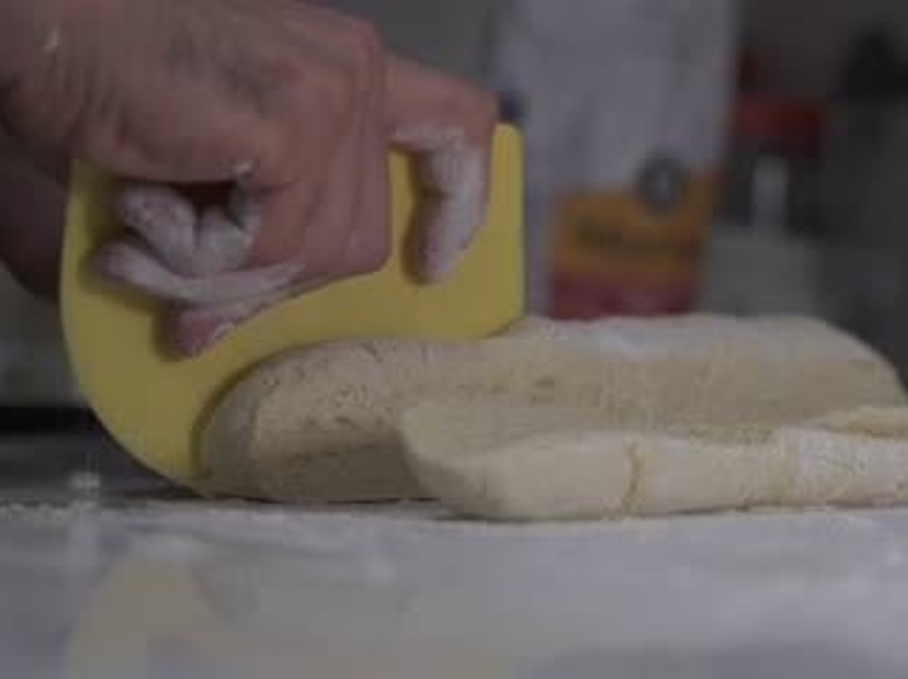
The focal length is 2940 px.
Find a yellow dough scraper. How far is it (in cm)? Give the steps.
Location: (354, 306)
Endpoints: (72, 363), (519, 250)
Apparent size = sqrt((519 - 72)**2 + (363 - 250)**2) = 461 px
Physical size ~ 11.8 cm
Depth = focal length * physical size / apparent size = 2940 * 11.8 / 461 = 75.3 cm
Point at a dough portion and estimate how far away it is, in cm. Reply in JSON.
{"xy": [736, 462], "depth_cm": 70.4}
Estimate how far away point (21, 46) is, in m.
0.67
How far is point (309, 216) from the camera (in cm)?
71.2
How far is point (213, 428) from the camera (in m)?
0.75
